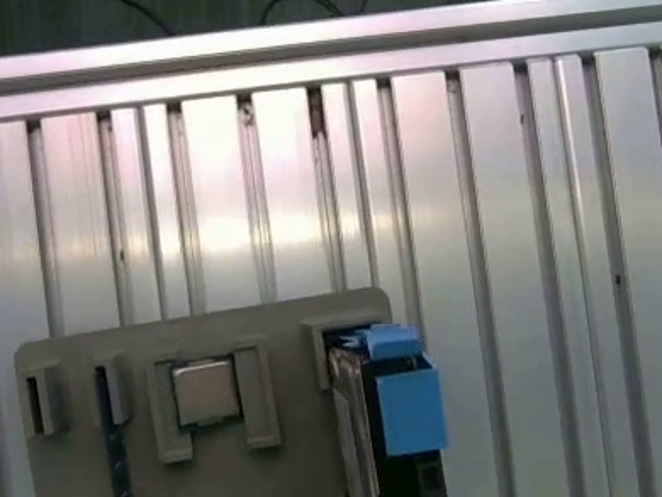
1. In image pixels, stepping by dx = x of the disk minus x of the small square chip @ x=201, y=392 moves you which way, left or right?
Right
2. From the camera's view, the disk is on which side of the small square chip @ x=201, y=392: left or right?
Right
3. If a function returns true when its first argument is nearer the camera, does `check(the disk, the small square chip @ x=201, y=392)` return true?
Yes
